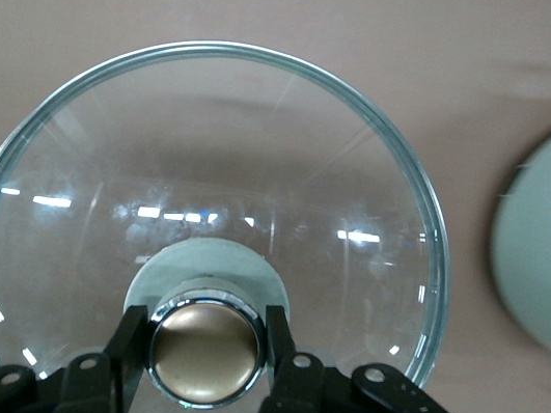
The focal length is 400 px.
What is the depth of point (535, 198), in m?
0.320
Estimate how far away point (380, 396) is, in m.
0.098
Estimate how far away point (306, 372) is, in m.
0.110
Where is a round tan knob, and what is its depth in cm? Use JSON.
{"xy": [204, 343], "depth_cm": 13.9}
